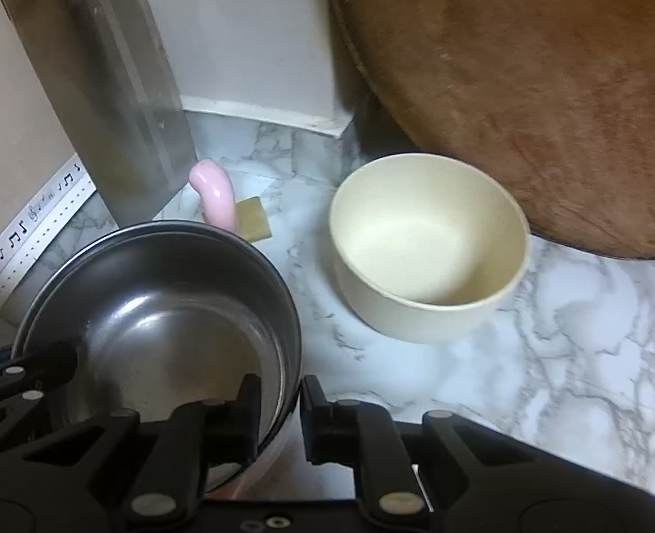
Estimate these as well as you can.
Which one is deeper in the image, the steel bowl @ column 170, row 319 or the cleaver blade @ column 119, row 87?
The cleaver blade.
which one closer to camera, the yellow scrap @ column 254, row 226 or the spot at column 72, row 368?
The spot at column 72, row 368.
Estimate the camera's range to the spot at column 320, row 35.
229 mm.
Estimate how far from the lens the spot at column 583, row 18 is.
154 mm.
